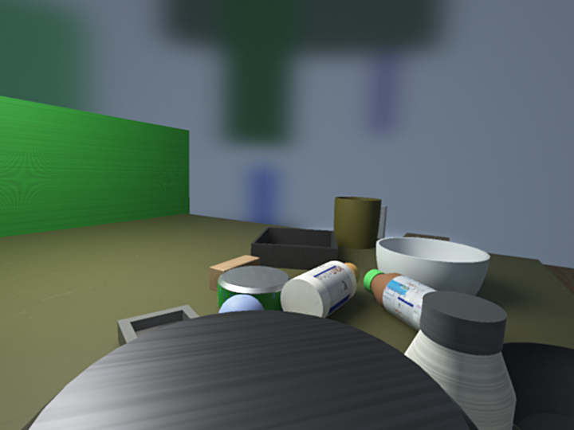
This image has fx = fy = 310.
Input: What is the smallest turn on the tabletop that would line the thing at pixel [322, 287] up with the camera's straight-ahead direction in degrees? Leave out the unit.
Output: 35
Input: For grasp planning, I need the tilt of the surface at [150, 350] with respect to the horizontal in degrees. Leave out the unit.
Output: 0
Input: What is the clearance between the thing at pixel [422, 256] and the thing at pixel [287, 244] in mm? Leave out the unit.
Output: 60
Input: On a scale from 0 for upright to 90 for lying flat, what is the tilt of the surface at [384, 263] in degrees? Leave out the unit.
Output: 8
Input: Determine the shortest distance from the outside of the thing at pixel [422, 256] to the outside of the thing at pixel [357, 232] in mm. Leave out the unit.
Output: 145
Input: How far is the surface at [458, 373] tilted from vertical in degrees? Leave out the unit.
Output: 22
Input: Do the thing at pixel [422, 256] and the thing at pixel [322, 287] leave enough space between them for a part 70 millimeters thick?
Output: nope
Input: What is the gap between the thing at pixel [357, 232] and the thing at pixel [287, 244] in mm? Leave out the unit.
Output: 25
